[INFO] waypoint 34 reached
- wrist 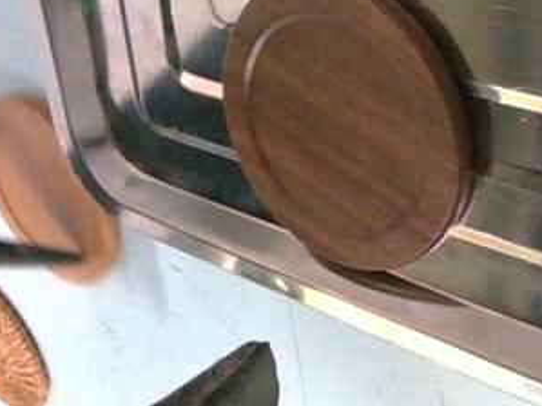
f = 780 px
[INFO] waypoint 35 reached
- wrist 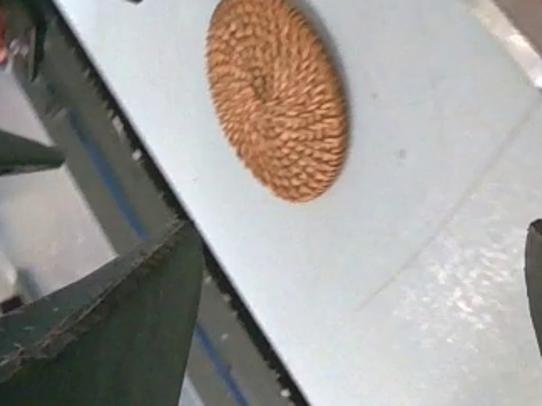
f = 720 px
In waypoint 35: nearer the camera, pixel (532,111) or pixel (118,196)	Pixel (532,111)
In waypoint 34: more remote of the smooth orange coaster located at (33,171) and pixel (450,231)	The smooth orange coaster located at (33,171)
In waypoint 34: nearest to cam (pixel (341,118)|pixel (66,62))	Pixel (341,118)
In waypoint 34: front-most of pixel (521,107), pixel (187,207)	Pixel (521,107)
